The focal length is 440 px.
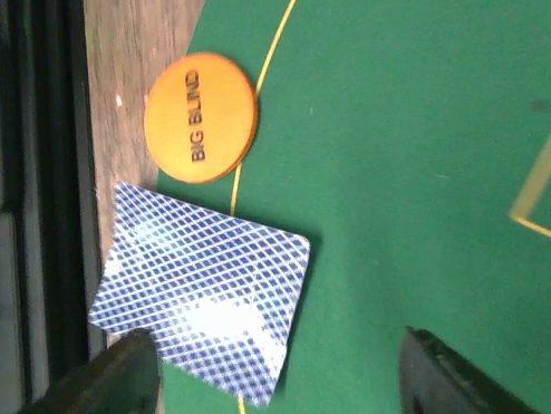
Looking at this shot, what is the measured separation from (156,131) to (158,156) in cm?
1.0

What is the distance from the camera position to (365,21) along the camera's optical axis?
144mm

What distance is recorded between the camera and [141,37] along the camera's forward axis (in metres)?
0.18

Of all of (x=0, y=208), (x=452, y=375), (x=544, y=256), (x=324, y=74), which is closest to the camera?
(x=452, y=375)

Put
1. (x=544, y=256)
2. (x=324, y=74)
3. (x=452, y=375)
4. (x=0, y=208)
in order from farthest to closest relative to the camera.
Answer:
(x=0, y=208) → (x=324, y=74) → (x=544, y=256) → (x=452, y=375)

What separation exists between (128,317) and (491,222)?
5.32 inches

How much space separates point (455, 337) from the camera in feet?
0.43

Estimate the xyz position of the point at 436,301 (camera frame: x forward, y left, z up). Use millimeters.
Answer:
(135, -50, -29)

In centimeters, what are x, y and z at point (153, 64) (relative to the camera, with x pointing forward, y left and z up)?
(18.0, 5.1, 6.0)

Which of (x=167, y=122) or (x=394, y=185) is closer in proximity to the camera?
(x=394, y=185)

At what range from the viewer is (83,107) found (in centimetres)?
19.8

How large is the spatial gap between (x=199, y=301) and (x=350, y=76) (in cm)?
9.7

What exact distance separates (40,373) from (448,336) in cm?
18.4

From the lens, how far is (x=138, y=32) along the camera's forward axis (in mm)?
184

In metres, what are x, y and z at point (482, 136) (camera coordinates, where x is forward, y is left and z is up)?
(0.130, -0.062, 0.021)

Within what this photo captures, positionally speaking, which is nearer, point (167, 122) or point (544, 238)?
point (544, 238)

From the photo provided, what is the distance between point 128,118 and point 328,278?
0.356ft

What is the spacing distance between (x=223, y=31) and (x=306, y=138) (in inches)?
2.15

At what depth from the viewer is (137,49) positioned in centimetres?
18.4

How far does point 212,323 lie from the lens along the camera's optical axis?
0.524 ft

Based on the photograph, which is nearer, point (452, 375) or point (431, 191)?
point (452, 375)

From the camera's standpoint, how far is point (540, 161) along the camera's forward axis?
0.406 ft

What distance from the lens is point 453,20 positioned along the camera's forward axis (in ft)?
0.44
